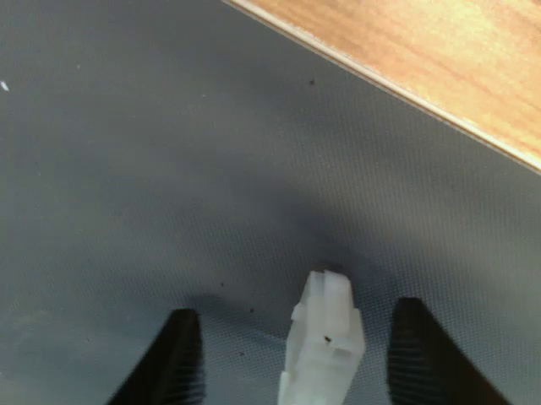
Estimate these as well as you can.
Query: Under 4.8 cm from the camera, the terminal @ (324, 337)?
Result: no
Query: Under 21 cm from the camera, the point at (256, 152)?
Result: yes
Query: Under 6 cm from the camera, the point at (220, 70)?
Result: no
